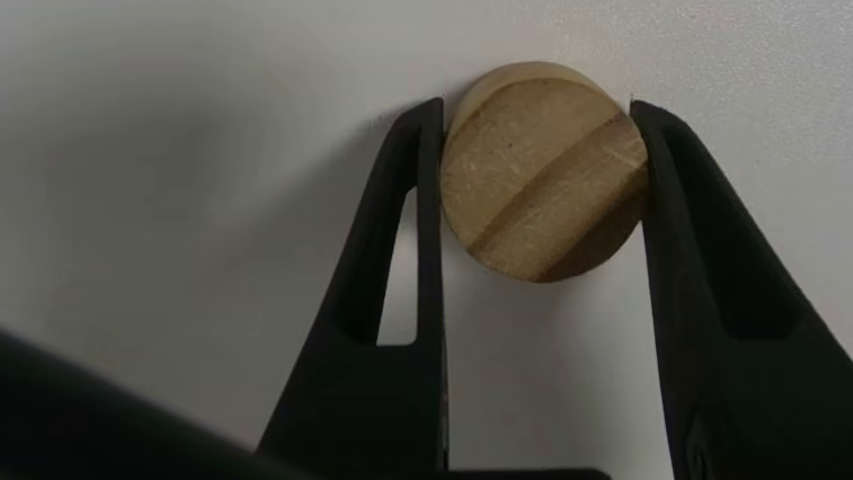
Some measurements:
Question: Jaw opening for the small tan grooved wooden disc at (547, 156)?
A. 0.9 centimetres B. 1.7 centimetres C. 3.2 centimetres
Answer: C.

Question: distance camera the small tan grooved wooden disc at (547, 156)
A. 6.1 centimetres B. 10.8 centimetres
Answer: B.

